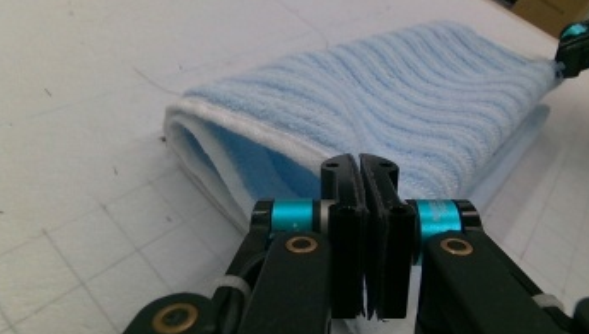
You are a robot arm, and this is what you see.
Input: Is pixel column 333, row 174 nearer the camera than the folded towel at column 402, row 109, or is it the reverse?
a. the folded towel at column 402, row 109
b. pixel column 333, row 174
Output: b
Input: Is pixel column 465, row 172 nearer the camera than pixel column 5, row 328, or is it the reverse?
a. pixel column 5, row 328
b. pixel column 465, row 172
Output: a
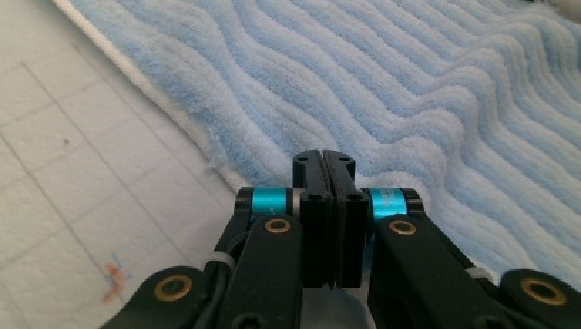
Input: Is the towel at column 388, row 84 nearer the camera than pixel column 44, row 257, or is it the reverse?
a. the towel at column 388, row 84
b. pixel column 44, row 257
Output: b
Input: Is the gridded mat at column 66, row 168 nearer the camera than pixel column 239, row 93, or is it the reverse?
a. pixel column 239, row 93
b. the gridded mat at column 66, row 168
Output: b
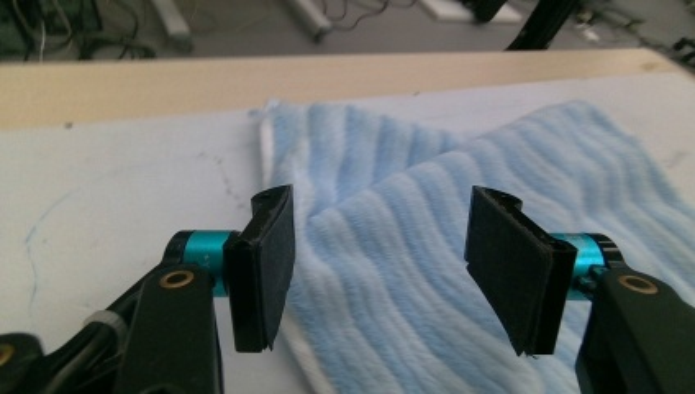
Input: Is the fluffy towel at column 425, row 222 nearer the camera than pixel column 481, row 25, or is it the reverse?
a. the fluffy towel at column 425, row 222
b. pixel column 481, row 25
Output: a
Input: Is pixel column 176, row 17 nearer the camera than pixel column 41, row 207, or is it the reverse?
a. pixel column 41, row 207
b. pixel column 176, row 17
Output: a
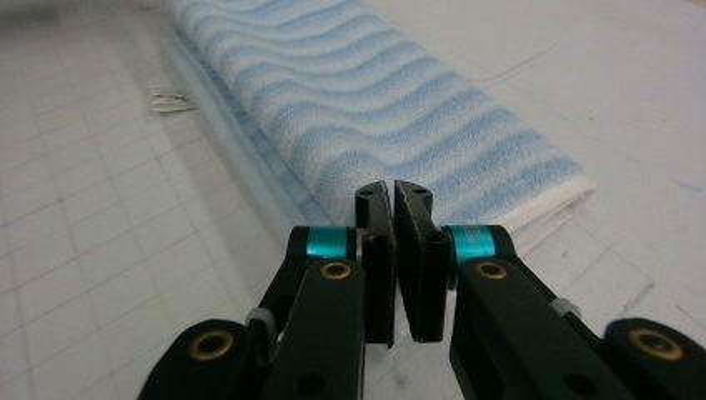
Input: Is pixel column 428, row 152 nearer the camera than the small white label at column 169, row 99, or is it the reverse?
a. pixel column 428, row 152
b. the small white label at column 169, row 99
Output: a
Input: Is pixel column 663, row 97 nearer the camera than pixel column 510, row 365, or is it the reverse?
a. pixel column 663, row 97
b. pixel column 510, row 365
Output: b
